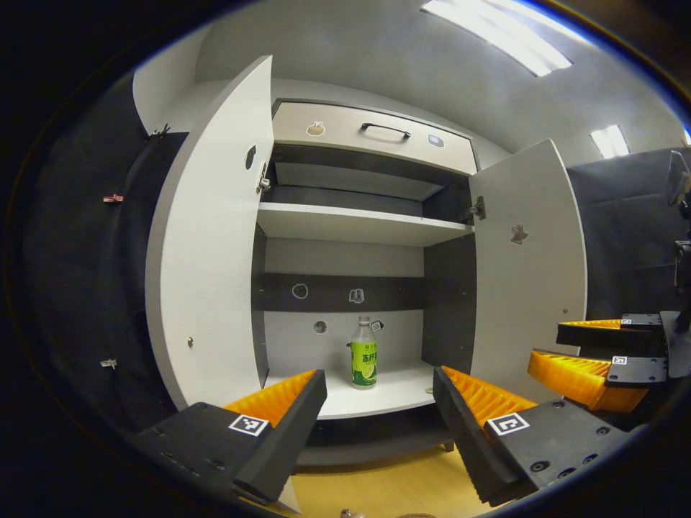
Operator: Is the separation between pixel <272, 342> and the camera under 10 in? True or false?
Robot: false
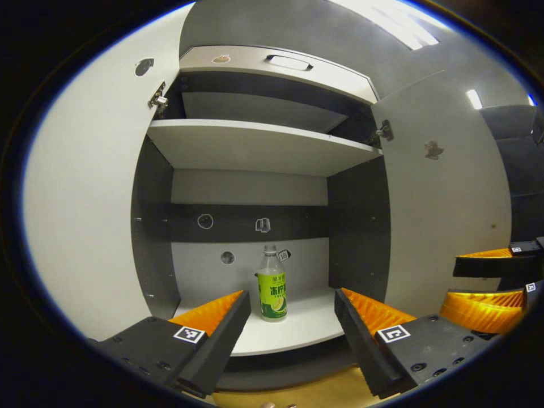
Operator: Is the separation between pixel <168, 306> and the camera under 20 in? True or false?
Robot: true
